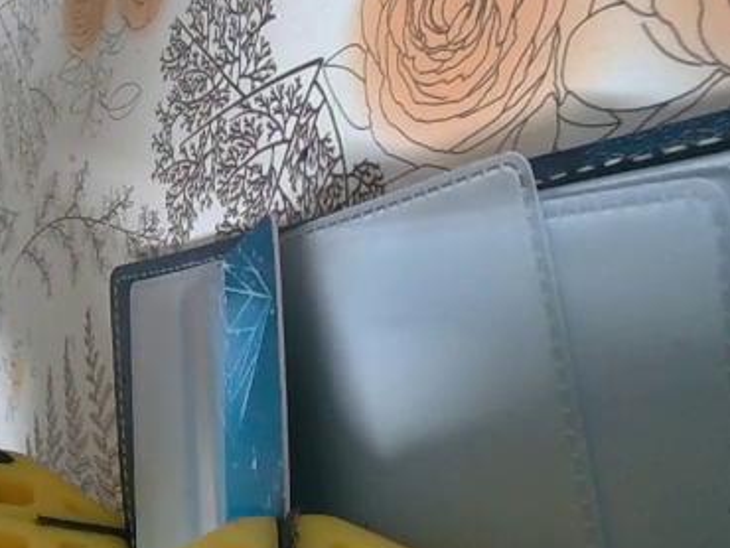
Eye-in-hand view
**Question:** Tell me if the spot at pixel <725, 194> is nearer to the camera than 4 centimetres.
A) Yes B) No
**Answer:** B

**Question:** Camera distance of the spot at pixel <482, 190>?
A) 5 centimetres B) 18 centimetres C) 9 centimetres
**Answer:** C

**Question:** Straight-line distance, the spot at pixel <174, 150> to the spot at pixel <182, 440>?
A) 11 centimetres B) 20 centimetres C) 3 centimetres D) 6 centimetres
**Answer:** D

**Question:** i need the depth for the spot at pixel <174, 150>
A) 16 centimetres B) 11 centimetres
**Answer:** A

